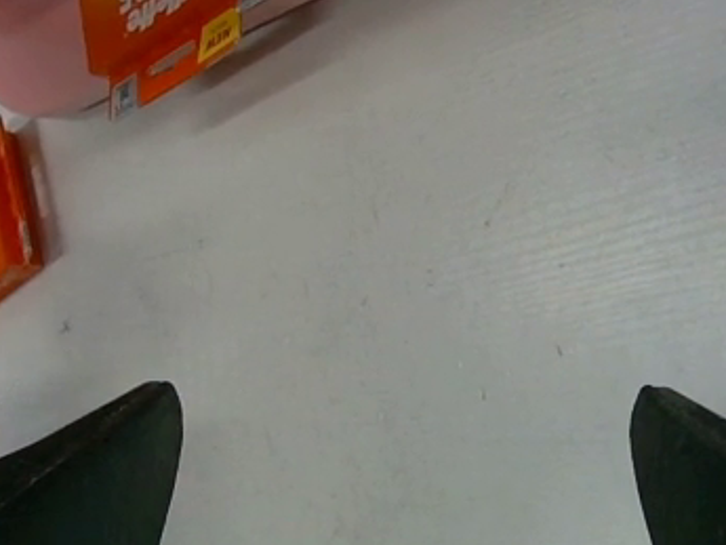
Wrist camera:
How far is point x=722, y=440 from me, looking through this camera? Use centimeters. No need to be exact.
11 centimeters
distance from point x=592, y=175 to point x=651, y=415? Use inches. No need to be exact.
7 inches
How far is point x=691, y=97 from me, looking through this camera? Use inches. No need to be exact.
11 inches
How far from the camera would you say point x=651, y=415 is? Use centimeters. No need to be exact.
13 centimeters
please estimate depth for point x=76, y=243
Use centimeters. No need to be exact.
52 centimeters
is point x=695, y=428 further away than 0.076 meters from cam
yes
